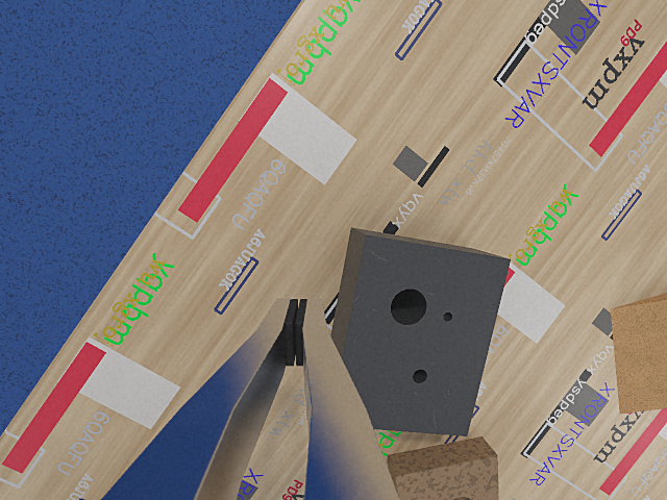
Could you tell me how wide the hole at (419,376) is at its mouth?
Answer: 0.3 inches
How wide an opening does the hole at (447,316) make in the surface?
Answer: 0.2 inches
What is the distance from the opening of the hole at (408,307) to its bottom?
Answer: 1.5 inches
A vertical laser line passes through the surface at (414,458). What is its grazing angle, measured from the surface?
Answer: 0°
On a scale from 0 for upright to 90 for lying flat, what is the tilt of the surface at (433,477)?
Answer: 90°
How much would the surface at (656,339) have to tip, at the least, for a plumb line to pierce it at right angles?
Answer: 14°
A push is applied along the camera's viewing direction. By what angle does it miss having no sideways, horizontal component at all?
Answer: 12°
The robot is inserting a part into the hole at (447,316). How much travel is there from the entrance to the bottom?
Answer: 0.2 inches
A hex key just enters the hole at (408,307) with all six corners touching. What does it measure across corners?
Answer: 0.8 inches
